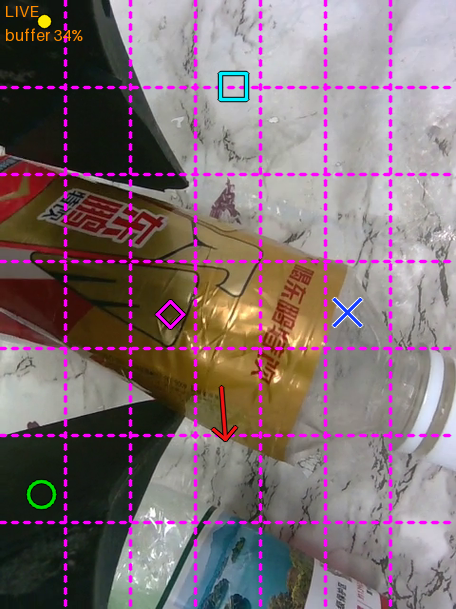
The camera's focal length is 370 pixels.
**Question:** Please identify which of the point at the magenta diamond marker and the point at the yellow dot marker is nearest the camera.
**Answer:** The point at the yellow dot marker.

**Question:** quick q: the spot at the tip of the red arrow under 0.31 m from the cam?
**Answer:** Yes.

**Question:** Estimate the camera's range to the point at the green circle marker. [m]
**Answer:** 0.071 m.

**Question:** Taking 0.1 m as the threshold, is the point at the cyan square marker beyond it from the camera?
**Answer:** Yes.

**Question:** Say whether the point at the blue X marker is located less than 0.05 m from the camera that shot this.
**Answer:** No.

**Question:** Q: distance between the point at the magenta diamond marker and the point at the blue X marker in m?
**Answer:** 0.045 m.

